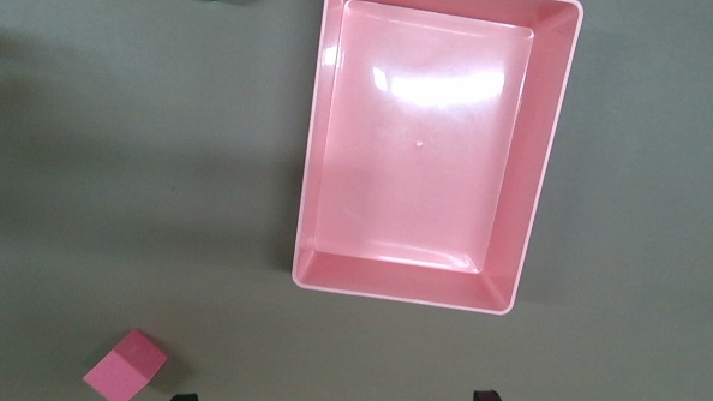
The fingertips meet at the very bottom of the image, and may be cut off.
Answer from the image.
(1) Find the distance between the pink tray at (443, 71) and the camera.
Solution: The depth at the pink tray is 531 millimeters.
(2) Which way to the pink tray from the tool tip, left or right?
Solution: Relative to the end effector, the pink tray falls on the right.
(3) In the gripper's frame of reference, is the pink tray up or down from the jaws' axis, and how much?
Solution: Aligning the fingers with the pink tray, as seen in the wrist camera, takes a vertical move of 196 millimeters up.
